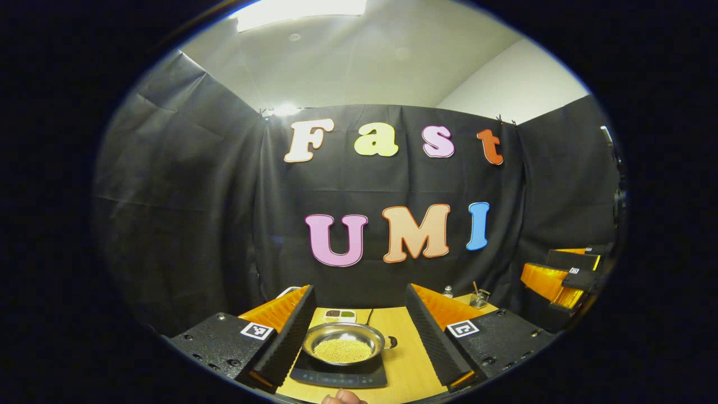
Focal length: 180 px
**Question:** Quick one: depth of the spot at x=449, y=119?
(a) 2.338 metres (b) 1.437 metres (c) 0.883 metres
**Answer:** (c) 0.883 metres

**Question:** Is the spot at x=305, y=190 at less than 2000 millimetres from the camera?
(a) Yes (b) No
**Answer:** (a) Yes

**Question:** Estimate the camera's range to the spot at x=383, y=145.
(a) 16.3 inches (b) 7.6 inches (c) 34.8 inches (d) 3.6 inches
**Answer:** (c) 34.8 inches

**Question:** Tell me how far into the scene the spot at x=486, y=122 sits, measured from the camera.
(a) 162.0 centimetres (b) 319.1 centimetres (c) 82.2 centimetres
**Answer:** (c) 82.2 centimetres

